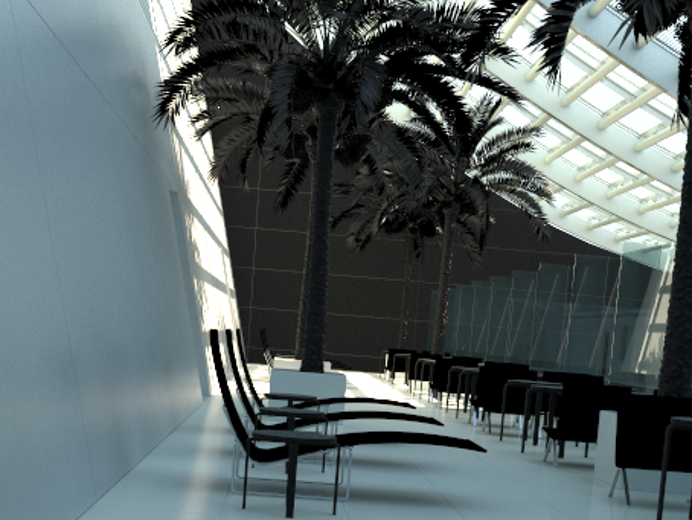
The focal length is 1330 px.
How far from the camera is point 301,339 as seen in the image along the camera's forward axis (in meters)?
23.7

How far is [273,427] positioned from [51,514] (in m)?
5.68

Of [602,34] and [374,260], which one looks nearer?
[602,34]

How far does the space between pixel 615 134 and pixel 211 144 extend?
1473 centimetres

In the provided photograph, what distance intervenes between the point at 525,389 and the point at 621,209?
19.1 metres

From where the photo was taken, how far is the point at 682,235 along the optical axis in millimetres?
12409

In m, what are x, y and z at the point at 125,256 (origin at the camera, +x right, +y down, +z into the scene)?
(-2.04, -0.01, 12.57)

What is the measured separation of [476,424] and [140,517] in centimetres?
1216

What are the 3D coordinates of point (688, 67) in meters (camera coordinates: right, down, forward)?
(3.52, -1.93, 14.19)

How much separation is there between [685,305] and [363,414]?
3129mm

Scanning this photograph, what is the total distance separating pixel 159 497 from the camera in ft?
29.0

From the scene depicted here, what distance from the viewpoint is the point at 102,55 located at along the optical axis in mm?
13590

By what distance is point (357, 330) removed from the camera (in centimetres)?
4260

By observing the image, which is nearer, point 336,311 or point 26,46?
point 26,46

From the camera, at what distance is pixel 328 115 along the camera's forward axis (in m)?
18.1

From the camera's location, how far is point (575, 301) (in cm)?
2038

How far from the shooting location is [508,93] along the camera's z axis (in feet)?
59.1

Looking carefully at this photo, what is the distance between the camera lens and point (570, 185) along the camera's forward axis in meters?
36.5

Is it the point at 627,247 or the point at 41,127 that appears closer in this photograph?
the point at 41,127

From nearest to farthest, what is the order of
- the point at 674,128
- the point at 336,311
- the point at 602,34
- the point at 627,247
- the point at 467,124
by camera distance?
the point at 627,247
the point at 467,124
the point at 602,34
the point at 674,128
the point at 336,311

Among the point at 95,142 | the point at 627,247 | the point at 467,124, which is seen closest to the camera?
the point at 95,142

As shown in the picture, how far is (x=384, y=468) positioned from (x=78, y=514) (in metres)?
4.71

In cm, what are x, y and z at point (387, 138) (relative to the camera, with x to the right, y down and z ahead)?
(68, -191, 2220)
